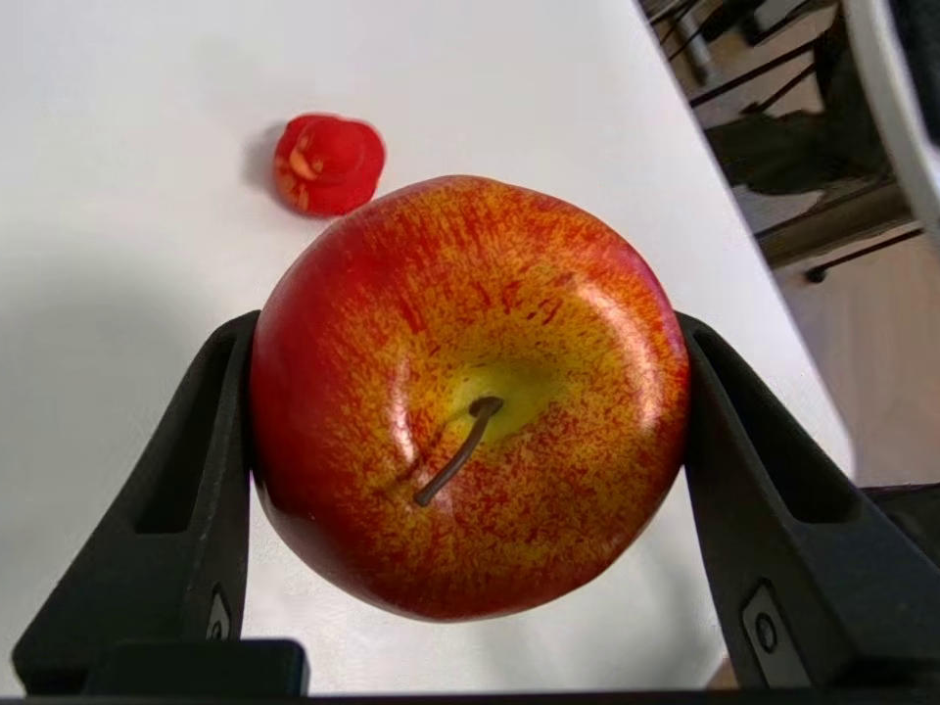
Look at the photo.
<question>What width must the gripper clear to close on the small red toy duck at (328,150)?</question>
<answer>44 mm</answer>
